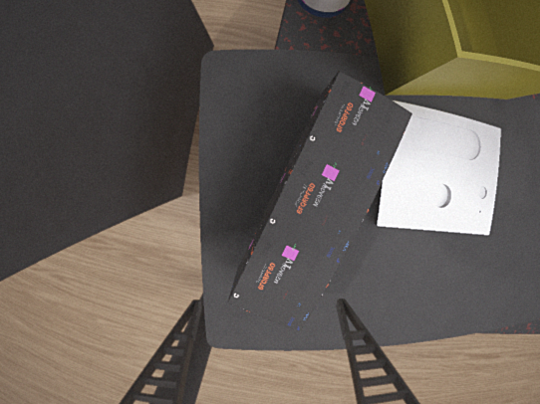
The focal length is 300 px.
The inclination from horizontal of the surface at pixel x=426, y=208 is 0°.
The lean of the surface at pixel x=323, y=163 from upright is 90°.
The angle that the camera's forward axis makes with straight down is 8°.
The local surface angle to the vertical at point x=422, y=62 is 0°.
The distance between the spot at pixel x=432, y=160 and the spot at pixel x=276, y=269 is 0.23 meters.
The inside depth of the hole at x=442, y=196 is 0.01 meters.
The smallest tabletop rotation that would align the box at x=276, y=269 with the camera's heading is 26°.
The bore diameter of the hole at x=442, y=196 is 0.03 meters.
